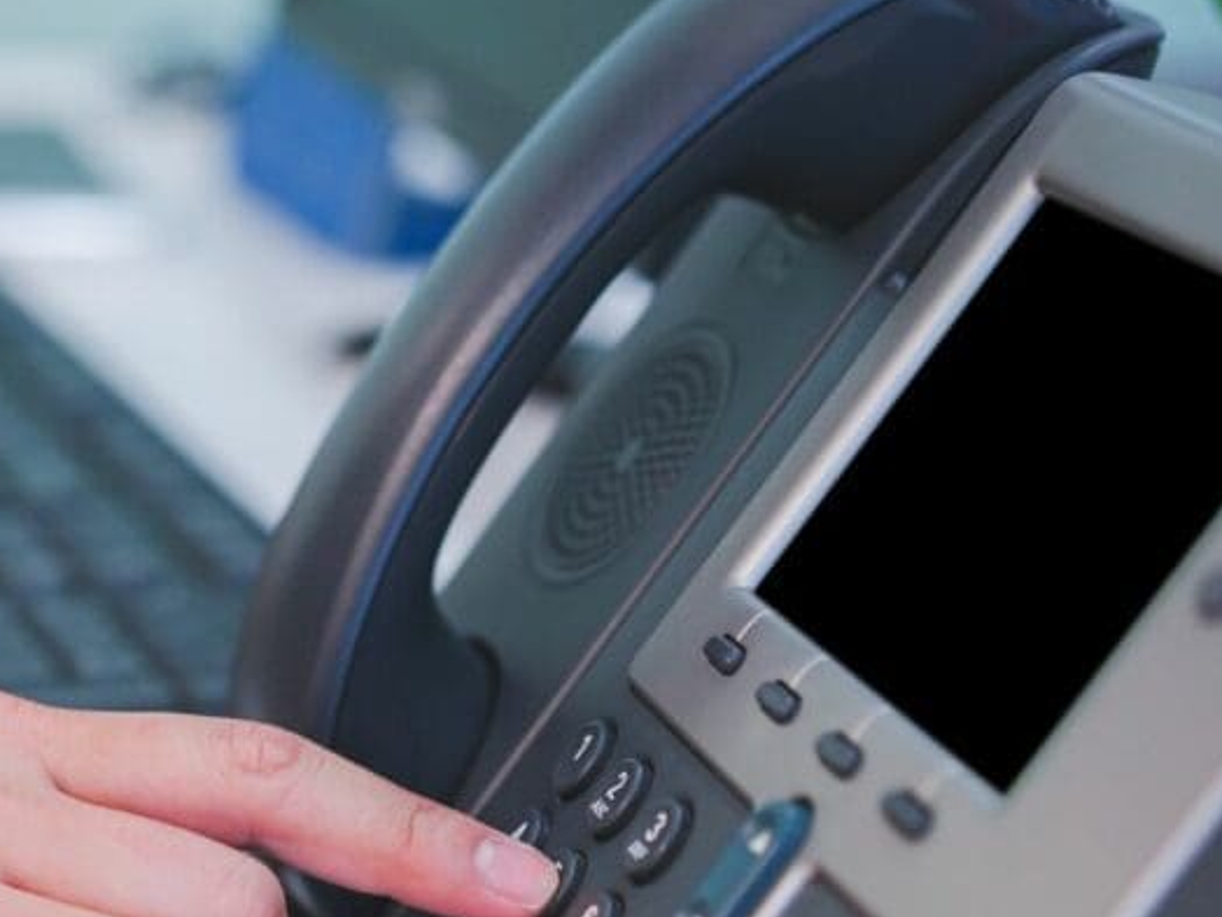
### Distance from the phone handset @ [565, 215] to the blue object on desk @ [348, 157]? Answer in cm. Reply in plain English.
The estimated distance from the phone handset @ [565, 215] to the blue object on desk @ [348, 157] is 49.9 cm.

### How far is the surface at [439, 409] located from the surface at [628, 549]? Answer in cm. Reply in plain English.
A string stretched from the surface at [439, 409] to the surface at [628, 549] would measure 4.0 cm.

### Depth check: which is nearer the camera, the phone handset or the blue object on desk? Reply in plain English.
Between the blue object on desk and the phone handset, the nearer to the camera turns out to be the phone handset.

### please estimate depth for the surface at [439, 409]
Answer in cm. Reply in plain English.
From the viewpoint of this photo, the surface at [439, 409] is 69.0 cm away.

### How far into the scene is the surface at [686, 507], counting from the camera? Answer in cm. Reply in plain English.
Along the camera's viewing axis, the surface at [686, 507] is 68.3 cm out.

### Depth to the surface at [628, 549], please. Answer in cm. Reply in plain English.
The depth of the surface at [628, 549] is 69.2 cm.

